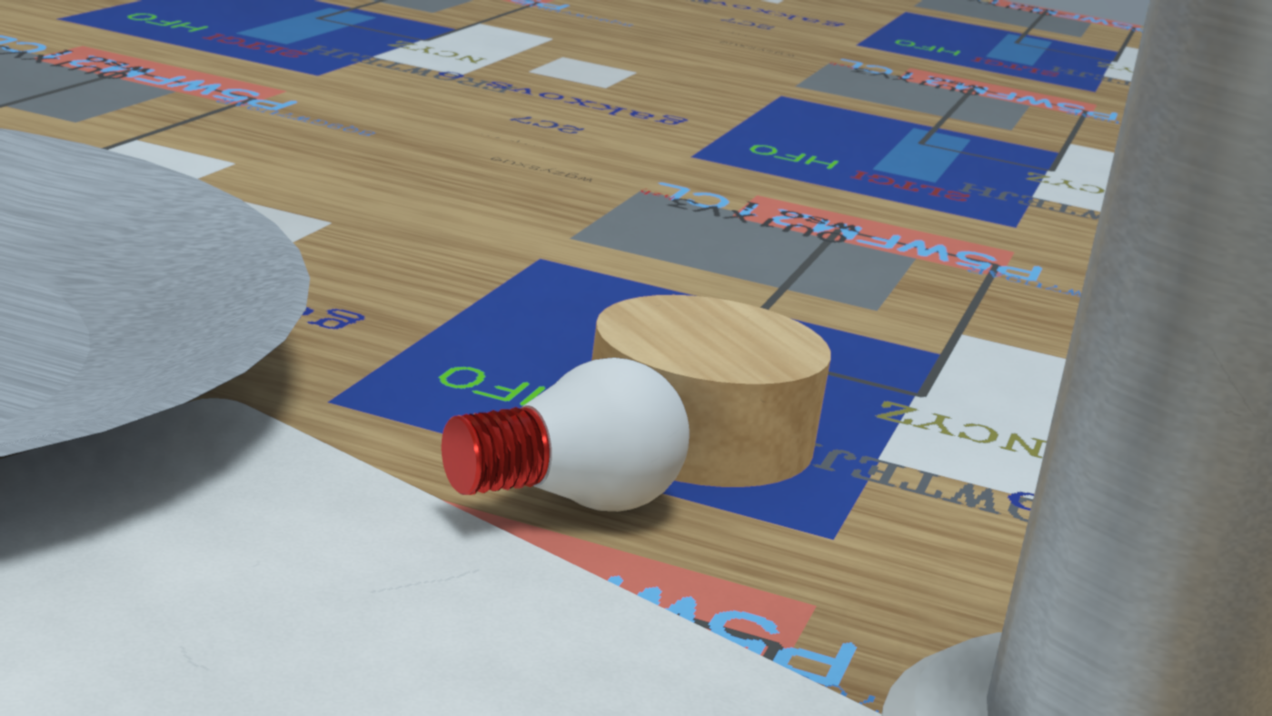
d(the cylinder seen at column 728, row 382, the bulb seen at column 577, row 439)	5 cm.
depth at the bulb seen at column 577, row 439	36 cm.
range to point column 1191, row 14	21 cm.
range point column 1191, row 14 to point column 203, row 265	29 cm.
